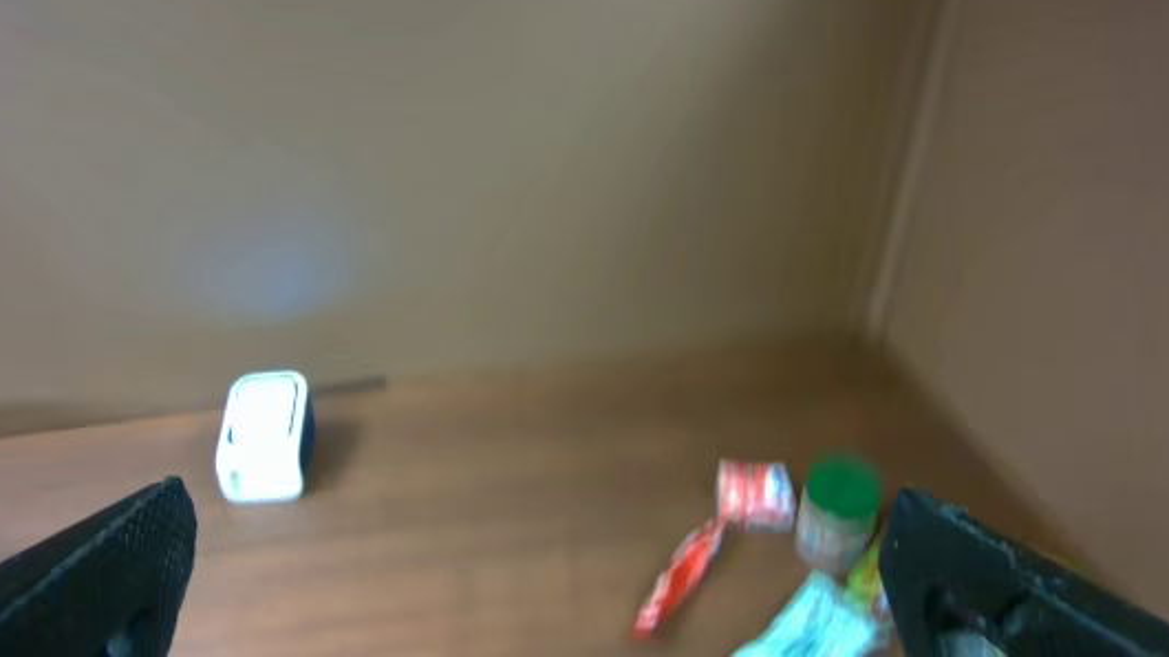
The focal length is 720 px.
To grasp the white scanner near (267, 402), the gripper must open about 0.10 m.
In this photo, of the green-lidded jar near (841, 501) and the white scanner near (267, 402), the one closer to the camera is the green-lidded jar.
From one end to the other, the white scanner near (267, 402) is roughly 0.14 m.
